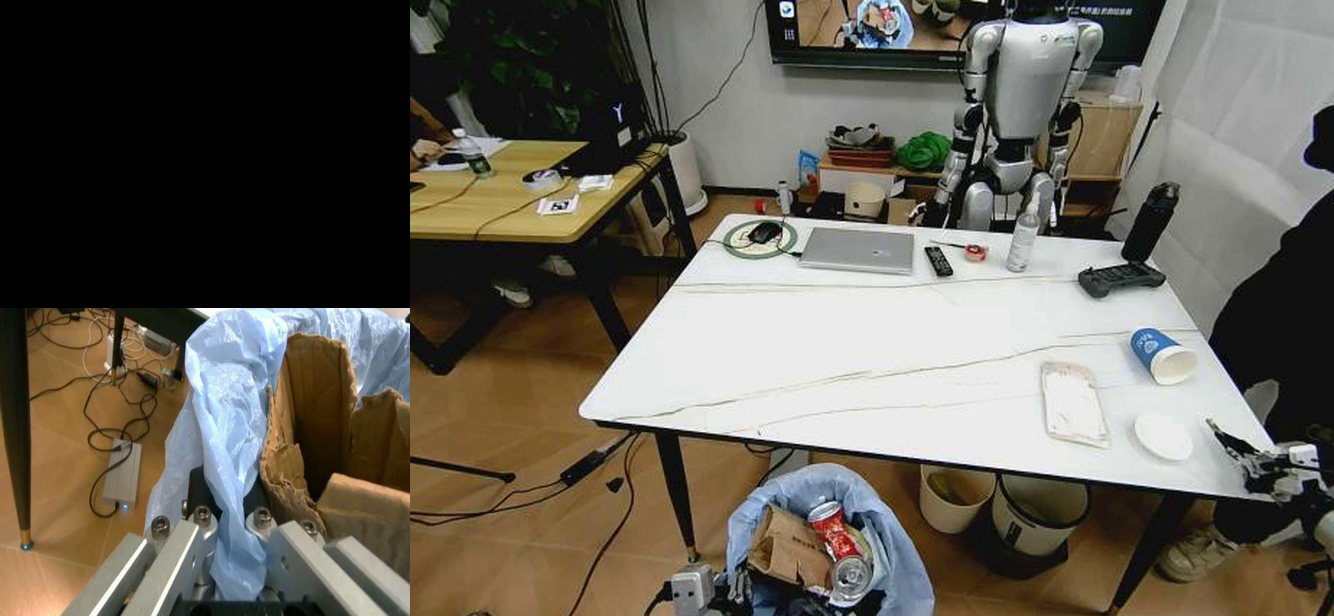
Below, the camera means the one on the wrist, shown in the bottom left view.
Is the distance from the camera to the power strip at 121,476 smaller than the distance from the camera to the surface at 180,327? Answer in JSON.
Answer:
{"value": false}
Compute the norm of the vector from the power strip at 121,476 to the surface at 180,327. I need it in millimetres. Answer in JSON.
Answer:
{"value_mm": 761}
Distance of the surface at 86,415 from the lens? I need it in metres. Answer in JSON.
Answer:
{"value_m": 1.046}
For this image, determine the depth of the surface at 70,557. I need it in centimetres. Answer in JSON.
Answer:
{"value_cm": 74.3}
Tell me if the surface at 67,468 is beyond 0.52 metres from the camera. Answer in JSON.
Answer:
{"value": true}
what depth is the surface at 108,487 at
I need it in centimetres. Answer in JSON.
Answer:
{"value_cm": 87.2}
